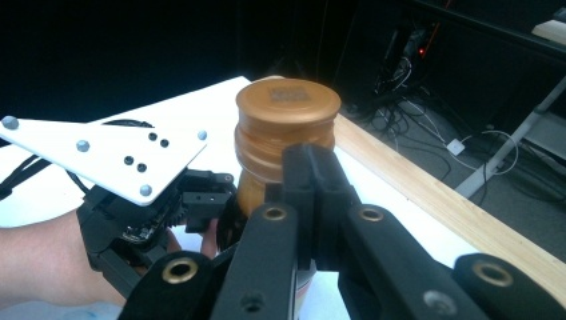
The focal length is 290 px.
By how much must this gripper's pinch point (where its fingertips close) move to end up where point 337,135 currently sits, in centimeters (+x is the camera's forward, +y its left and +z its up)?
(40.5, -8.9, 5.4)

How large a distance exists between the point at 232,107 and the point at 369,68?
1.142 metres

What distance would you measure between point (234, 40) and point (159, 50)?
30.3cm

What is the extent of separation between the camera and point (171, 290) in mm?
54

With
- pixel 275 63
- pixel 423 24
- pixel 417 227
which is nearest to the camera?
pixel 417 227

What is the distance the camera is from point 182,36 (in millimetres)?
967

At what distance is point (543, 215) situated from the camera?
1324 millimetres

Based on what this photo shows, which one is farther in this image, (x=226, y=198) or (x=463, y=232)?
(x=463, y=232)

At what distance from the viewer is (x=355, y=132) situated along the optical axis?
528 mm

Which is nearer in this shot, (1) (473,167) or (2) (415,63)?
(1) (473,167)

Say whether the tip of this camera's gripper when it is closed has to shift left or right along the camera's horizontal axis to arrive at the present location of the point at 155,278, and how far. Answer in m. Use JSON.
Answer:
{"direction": "left", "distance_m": 0.034}

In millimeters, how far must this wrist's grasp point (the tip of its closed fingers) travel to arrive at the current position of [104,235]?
117

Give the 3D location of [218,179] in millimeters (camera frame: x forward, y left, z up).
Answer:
(226, 50, -14)

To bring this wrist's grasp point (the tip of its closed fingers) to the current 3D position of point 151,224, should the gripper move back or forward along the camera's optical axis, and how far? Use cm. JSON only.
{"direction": "forward", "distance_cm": 5.0}

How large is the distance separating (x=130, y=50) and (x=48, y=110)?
283 millimetres

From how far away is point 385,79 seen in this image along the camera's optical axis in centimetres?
170.8

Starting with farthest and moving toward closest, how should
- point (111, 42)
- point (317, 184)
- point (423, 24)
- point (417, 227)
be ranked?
point (423, 24) > point (111, 42) > point (417, 227) > point (317, 184)

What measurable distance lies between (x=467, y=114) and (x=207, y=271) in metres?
1.853

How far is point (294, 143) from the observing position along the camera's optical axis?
0.343 feet

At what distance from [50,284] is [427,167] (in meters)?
1.564

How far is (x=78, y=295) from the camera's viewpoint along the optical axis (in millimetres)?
178

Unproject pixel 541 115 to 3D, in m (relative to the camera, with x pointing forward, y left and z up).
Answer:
(1.230, -1.110, 0.195)

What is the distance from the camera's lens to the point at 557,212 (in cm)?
134.8

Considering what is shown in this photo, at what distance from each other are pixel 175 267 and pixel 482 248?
0.436 metres

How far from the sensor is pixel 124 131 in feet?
0.458

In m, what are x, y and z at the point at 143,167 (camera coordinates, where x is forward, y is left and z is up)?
(0.136, 0.065, -0.003)

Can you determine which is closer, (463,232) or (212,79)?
(463,232)
